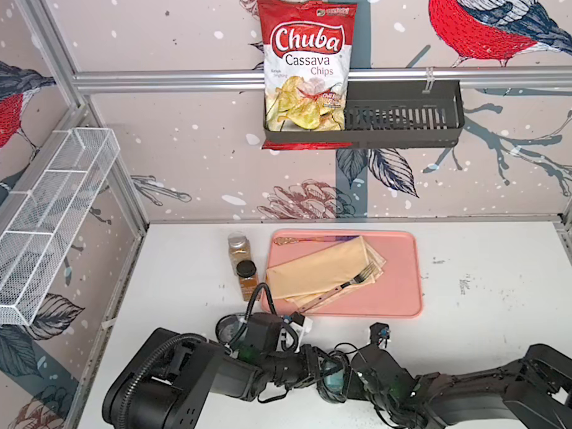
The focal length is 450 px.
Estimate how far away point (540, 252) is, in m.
1.16
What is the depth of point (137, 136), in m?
1.07
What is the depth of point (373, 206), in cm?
124.4
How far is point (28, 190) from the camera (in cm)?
78.2
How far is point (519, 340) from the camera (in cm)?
99.7
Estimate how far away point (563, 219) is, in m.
1.25
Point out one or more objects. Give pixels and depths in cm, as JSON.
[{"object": "white wire mesh basket", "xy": [74, 163], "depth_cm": 91.0}, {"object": "tan spice jar", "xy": [238, 247], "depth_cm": 104.6}]
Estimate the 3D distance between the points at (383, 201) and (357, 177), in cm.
10.7
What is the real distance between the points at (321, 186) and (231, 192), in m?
0.24
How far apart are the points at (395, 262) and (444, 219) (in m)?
0.24
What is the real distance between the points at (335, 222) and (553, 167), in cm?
58.5
